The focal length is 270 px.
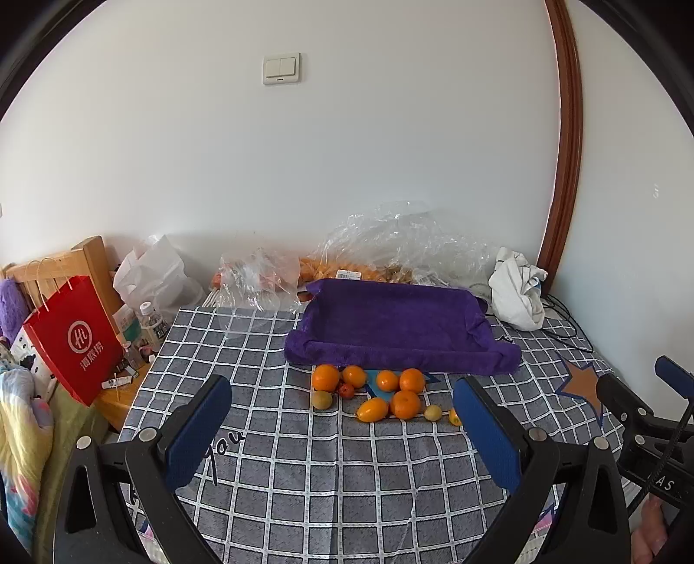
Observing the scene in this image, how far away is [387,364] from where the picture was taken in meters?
0.402

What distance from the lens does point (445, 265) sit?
629 mm

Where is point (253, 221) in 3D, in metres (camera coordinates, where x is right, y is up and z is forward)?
(-0.228, 0.204, 0.635)

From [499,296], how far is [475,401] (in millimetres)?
541

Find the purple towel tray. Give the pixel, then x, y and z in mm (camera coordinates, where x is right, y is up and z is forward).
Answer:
(393,323), at (96, -43, 501)

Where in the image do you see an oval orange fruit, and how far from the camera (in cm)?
(372, 410), 32.2 cm

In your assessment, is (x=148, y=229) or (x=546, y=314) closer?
(x=546, y=314)

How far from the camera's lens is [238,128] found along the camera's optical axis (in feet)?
1.658

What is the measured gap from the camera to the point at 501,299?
52.0 cm

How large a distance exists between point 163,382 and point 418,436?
0.394 m

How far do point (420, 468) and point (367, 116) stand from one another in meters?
0.670

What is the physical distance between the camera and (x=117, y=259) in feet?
2.182

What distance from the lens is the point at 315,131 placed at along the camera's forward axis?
52.2 centimetres

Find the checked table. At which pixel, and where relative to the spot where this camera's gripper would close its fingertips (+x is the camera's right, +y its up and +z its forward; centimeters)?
[330,473], offset (-1.4, -16.4, 13.1)

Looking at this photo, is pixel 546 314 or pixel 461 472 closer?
pixel 461 472

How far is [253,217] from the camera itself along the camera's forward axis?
0.629 metres

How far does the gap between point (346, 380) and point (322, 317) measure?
0.158 meters

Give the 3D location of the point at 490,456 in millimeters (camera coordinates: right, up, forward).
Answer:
(50, -53, 69)

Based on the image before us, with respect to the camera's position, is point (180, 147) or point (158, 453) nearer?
point (158, 453)

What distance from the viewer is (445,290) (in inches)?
21.86
